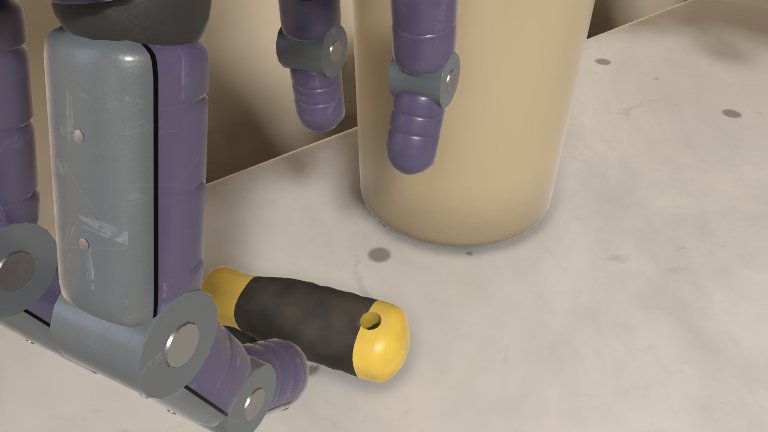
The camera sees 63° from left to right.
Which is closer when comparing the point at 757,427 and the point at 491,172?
the point at 757,427

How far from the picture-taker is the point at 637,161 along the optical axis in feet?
1.36

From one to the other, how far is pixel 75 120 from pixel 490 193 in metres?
0.25

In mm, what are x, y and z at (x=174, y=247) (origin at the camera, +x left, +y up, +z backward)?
(35, -5, -104)

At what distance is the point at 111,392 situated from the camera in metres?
0.27

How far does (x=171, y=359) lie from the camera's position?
0.11 meters

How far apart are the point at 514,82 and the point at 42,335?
21.2 centimetres

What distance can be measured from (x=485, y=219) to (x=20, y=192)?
0.785ft

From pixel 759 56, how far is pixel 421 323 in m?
0.44

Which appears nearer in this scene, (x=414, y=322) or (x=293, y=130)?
(x=414, y=322)

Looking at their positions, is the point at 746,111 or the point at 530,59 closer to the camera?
the point at 530,59

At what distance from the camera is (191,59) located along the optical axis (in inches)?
3.75

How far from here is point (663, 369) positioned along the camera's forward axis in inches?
10.98

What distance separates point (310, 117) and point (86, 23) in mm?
154

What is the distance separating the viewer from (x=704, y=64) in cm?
53.5

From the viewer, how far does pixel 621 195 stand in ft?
1.26

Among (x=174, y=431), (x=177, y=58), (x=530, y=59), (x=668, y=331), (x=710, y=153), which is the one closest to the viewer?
(x=177, y=58)

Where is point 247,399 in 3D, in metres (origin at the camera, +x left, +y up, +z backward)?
(0.032, -0.043, -0.145)

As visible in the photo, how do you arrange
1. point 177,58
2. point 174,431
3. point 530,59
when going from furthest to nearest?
point 530,59, point 174,431, point 177,58

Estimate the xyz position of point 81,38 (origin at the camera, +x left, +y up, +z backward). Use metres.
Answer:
(0.044, 0.026, -0.090)

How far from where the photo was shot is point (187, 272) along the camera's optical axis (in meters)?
0.11

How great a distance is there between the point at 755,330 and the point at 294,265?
229 mm

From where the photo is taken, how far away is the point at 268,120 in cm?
55.9
